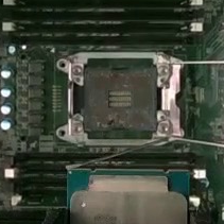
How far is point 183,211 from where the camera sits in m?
0.158

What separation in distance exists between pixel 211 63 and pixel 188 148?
0.237 ft

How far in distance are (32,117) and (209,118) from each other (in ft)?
0.474

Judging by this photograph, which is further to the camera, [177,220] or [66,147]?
[66,147]

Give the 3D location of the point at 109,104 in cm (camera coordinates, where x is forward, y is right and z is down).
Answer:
(34.6, -0.2, -0.7)

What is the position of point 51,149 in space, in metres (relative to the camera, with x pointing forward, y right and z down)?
(0.350, -0.050, 0.030)

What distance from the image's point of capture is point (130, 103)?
1.132 ft

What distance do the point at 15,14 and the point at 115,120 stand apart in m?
0.118

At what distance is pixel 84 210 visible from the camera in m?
0.158

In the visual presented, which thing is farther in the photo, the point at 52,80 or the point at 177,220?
the point at 52,80

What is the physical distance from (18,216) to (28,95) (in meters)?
0.099

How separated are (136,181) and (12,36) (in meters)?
0.214

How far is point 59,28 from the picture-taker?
1.111 ft

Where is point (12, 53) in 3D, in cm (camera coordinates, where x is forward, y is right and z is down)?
(33.5, -8.0, -4.7)

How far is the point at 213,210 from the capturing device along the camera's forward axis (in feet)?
1.175

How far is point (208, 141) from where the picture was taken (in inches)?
13.84

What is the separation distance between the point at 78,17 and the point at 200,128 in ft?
0.445

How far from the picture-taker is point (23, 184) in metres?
0.347

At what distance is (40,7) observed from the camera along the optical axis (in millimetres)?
336

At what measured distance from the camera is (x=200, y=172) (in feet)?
1.102
